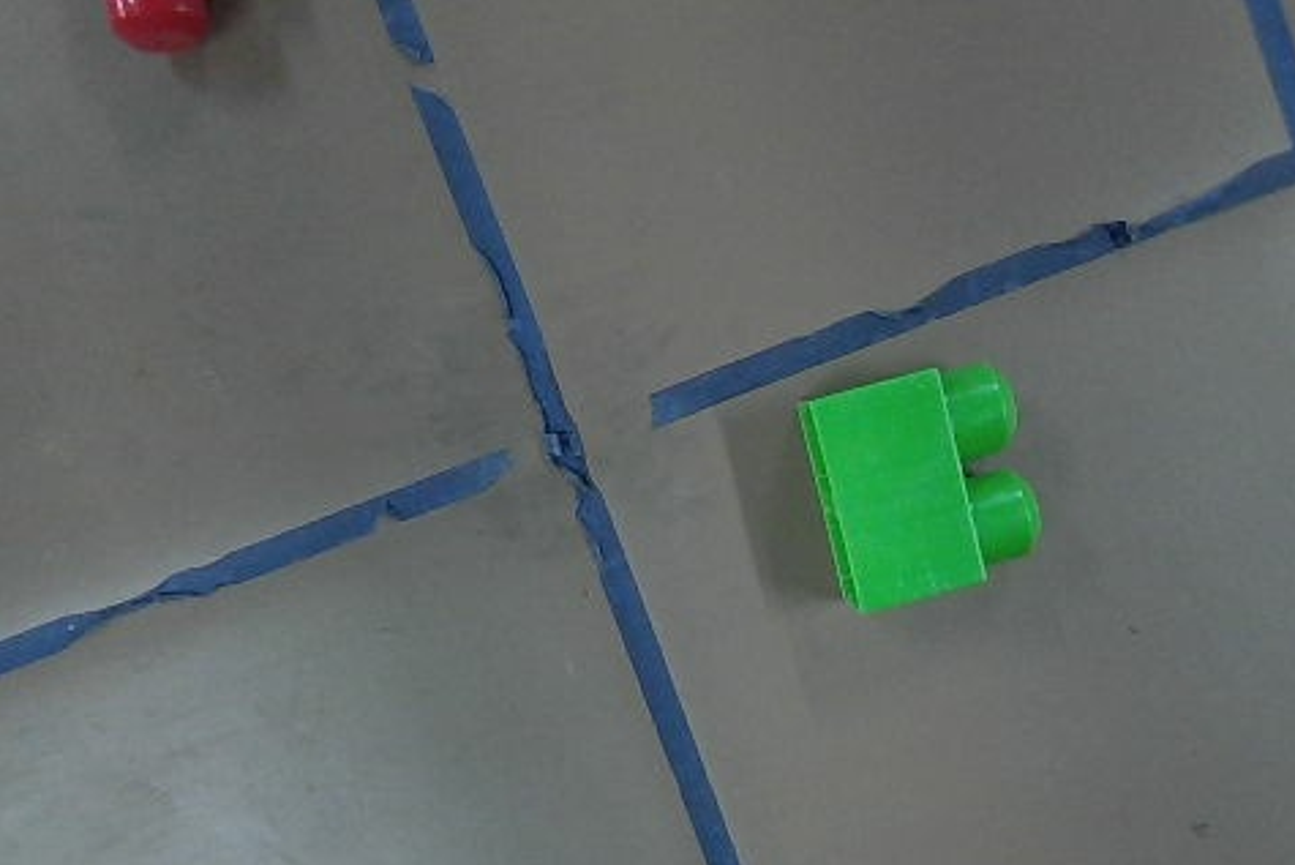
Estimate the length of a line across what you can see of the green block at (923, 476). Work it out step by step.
True size ≈ 6.1 cm
Endpoints: (899, 379), (952, 590)
Size in pixels = sqrt((952 - 899)^2 + (590 - 379)^2) = 218 px
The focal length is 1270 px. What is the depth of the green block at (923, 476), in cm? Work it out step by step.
Depth = focal length * true size / size in pixels = 1270 * 6.1 / 218 = 35.5 cm
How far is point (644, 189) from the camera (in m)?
0.379
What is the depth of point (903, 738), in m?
0.397
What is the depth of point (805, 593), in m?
0.392
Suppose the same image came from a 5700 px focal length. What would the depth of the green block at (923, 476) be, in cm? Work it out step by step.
Depth = focal length * true size / size in pixels = 5700 * 6.1 / 218 = 159.5 cm
